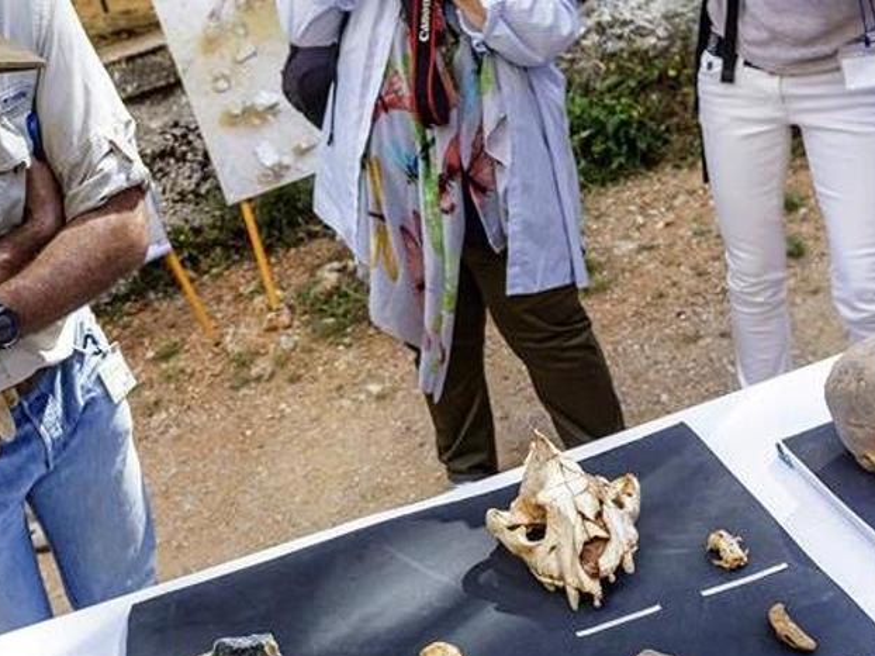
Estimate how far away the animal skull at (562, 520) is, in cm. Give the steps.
Endpoints: (514, 498), (635, 570)
True size ≈ 20.6 cm
Apparent size = √((635 − 514)² + (570 − 498)²) = 141 px
Focal length ≈ 1210 px
Depth = focal length × true size / apparent size = 1210 × 20.6 / 141 = 176.8 cm
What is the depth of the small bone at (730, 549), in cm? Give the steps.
Endpoints: (706, 549), (748, 549)
True size ≈ 5.9 cm
Apparent size = 748 − 706 = 42 px
Depth = focal length × true size / apparent size = 1210 × 5.9 / 42 = 170.0 cm
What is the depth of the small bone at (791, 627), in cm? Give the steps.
Endpoints: (772, 604), (812, 652)
True size ≈ 8.1 cm
Apparent size = √((812 − 772)² + (652 − 604)²) = 62 px
Depth = focal length × true size / apparent size = 1210 × 8.1 / 62 = 158.1 cm
